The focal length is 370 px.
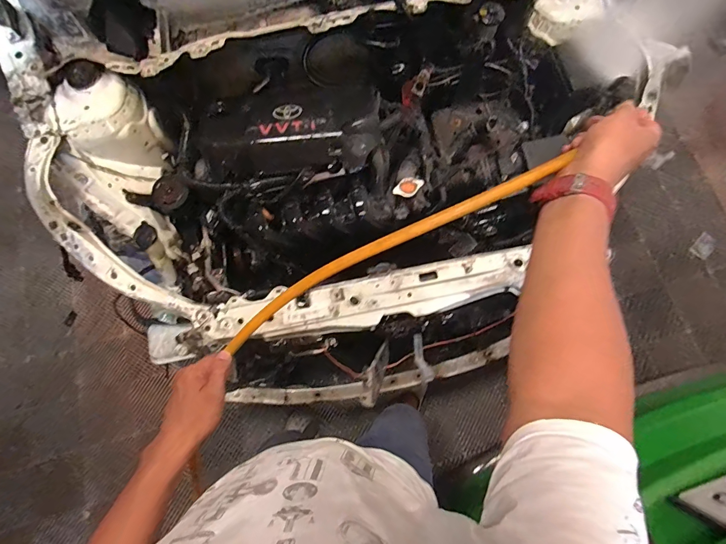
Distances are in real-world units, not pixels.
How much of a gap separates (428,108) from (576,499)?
994 mm

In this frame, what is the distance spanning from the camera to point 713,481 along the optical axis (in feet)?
2.417

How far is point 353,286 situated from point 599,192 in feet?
1.751

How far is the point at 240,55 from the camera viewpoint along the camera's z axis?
0.985 meters

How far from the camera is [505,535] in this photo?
0.224 m

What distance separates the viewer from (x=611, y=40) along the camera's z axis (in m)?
0.788

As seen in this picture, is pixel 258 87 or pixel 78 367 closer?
pixel 258 87

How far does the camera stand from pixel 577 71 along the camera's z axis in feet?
2.774

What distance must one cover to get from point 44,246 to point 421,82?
1809 millimetres

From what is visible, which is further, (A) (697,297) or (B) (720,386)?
(A) (697,297)

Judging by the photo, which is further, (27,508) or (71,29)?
(27,508)

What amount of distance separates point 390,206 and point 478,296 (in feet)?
0.991

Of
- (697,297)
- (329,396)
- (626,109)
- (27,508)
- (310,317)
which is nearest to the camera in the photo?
(626,109)

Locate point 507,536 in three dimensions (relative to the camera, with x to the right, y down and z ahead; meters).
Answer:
(0.088, 0.161, 0.223)

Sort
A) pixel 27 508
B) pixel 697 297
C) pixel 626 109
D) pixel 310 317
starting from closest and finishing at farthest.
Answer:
pixel 626 109 < pixel 310 317 < pixel 27 508 < pixel 697 297

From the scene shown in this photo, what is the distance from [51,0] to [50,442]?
1492mm

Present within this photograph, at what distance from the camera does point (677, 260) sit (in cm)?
150.2

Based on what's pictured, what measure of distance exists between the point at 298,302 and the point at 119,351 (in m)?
1.105

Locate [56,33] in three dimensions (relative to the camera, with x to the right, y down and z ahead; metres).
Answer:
(-0.714, -0.557, 0.853)

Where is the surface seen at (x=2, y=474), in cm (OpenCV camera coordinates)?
(-135.5, 76.0, 137.3)

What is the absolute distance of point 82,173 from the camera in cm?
84.5

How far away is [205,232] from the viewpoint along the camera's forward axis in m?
0.978

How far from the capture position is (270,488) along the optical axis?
14.43 inches
